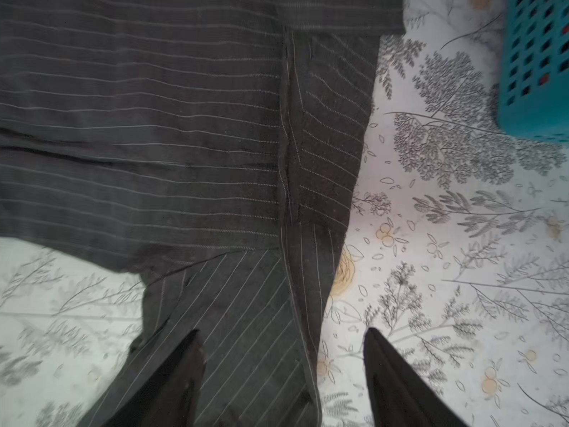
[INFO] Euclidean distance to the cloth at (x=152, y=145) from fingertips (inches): 6
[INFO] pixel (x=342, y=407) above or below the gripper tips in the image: below
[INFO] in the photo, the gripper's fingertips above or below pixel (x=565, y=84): below
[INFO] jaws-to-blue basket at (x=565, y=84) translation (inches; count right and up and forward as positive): (7, 3, 4)
